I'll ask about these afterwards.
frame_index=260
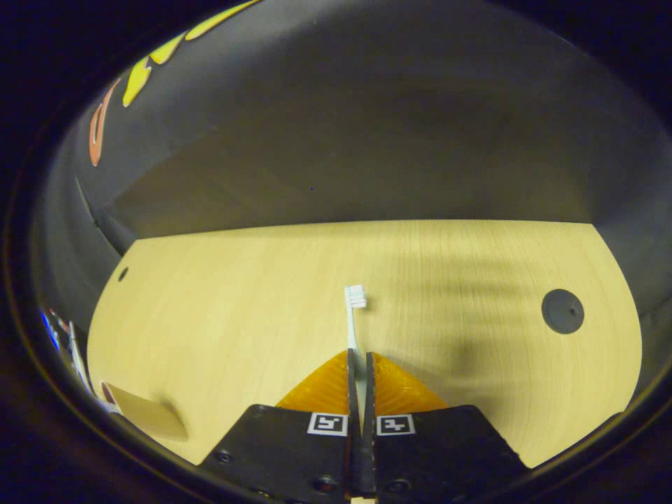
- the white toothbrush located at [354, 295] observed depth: 17.9 centimeters.
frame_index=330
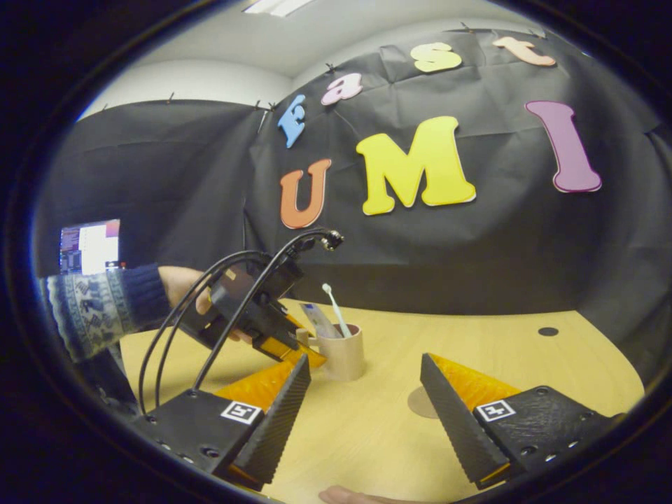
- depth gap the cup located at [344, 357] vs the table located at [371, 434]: 14.8 centimeters.
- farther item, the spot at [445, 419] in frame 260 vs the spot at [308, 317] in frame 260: The spot at [308, 317] in frame 260.
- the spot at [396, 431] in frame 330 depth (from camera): 18.6 centimeters.
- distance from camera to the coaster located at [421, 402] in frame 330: 23.4 centimeters.
